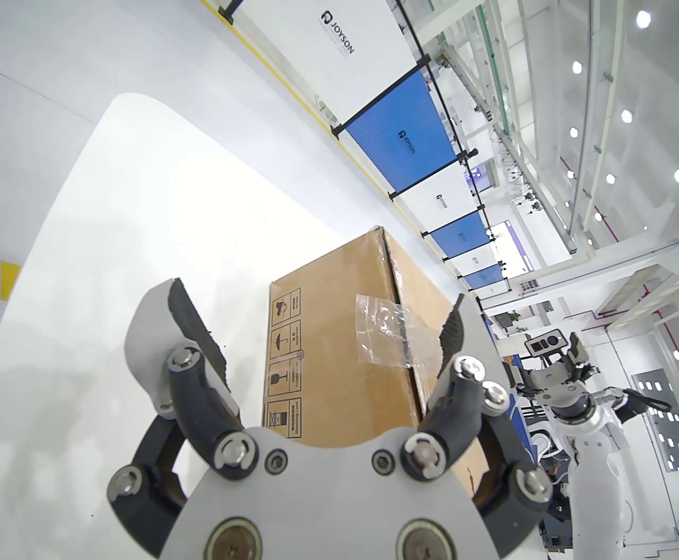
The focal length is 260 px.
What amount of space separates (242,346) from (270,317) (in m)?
0.049

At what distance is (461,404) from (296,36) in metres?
3.043

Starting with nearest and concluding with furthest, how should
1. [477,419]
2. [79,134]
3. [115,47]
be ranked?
[477,419] → [79,134] → [115,47]

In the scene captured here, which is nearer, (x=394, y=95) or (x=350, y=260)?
(x=350, y=260)

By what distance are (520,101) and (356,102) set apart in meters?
4.128

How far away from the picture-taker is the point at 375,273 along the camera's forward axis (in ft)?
0.750

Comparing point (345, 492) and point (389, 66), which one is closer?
point (345, 492)

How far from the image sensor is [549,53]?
352.2 cm

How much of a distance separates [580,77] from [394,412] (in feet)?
19.049

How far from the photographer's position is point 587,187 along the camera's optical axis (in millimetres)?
4467

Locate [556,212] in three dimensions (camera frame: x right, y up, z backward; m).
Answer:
(4.888, 1.577, -5.222)

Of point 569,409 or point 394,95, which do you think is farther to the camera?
point 394,95

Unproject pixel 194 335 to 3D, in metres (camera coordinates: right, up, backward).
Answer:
(-0.046, -0.017, -0.086)

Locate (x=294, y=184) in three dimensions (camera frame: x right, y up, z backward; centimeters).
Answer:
(-25.0, 72.4, -181.2)

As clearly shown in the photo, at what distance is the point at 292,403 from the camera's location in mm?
225

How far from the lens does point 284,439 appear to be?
62mm

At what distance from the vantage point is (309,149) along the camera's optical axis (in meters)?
2.233

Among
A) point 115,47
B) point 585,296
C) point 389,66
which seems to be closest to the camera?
point 115,47

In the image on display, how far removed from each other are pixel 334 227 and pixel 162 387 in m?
2.059

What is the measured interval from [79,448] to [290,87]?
3026mm

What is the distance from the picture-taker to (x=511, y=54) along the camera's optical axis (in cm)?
384.3

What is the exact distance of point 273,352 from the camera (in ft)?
0.887

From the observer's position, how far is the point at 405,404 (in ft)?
0.541
